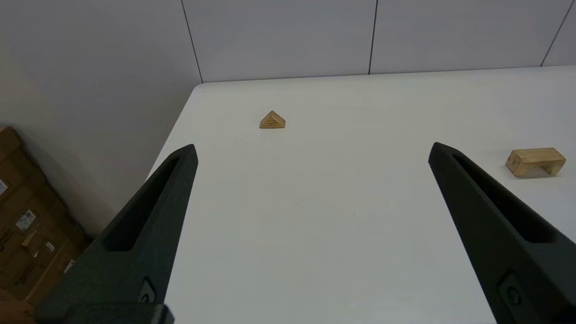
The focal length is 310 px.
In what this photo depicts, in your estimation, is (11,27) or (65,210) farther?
(65,210)

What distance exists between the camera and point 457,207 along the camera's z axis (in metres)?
0.102

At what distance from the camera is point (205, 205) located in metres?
0.438

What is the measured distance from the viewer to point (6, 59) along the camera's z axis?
29.48 inches

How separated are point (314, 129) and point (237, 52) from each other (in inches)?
11.11

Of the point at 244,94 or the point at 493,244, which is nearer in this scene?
the point at 493,244

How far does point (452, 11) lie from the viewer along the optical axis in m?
0.641

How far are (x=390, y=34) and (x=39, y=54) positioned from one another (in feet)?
2.633

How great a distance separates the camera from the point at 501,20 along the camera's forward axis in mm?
650

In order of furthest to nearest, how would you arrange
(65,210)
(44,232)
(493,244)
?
1. (65,210)
2. (44,232)
3. (493,244)

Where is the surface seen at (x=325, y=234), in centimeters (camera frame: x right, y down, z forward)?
(4.7, 9.1, 38.7)

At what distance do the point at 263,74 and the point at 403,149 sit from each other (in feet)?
1.263

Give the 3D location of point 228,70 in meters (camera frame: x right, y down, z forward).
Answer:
(-0.140, -0.216, 0.731)

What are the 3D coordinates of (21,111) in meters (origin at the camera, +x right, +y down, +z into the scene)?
(-0.726, -0.137, 0.854)

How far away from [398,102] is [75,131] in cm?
86.0

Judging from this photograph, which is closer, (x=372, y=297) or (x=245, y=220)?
(x=372, y=297)

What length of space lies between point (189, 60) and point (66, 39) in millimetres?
270

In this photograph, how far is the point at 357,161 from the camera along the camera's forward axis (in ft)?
1.613

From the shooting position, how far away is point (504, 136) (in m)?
0.522

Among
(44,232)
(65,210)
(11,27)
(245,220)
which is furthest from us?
(65,210)

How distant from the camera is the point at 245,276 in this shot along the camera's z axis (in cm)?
34.9

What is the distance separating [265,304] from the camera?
0.323 meters

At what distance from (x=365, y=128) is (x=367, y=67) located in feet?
0.766
